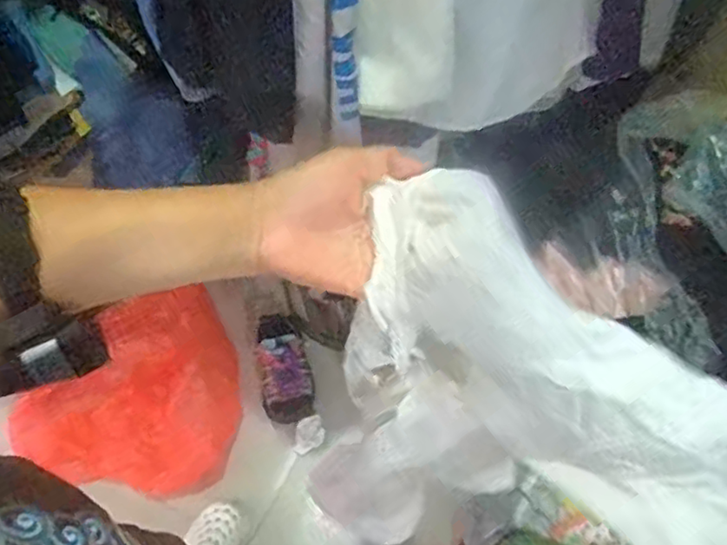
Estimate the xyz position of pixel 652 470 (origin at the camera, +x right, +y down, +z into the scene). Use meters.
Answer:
(0.201, 0.138, 0.436)

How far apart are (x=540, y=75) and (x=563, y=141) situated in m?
0.123

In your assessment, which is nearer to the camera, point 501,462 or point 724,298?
point 501,462

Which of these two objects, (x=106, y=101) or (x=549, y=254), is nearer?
(x=549, y=254)

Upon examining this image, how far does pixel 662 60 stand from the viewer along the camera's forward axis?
79.2cm

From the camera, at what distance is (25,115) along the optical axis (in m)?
1.093

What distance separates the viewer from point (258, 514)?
56.40 inches

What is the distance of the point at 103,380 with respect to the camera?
55.73 inches

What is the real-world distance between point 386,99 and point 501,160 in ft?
0.679

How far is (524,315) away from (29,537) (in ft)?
0.915

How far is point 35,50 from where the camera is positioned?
1044 millimetres

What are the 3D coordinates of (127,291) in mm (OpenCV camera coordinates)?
(-145, 11, 385)

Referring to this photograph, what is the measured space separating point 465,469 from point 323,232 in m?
0.260

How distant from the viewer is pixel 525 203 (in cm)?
86.0

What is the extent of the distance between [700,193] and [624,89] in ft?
0.531

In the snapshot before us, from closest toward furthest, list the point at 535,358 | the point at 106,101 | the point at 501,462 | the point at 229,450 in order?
the point at 535,358, the point at 501,462, the point at 106,101, the point at 229,450

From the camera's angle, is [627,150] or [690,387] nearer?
[690,387]

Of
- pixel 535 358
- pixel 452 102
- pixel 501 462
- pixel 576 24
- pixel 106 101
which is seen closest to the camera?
pixel 535 358

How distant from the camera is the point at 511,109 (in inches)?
30.92

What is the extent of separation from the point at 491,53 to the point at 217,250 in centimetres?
46.4

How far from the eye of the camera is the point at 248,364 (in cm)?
145.8

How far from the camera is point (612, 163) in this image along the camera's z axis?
0.806 metres

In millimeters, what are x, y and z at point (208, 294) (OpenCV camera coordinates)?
(-355, 51, 1441)
